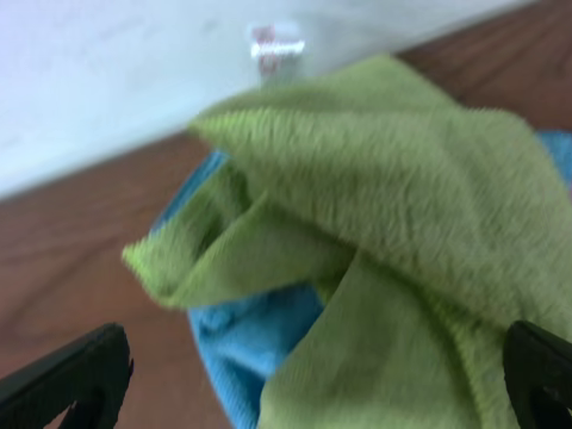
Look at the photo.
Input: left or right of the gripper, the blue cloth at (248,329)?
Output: With respect to the fingers, the blue cloth at (248,329) is located on the left.
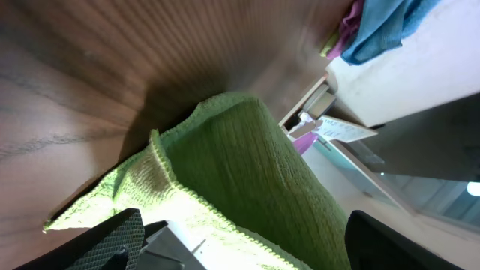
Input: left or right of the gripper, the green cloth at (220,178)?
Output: With respect to the fingers, the green cloth at (220,178) is located on the left.
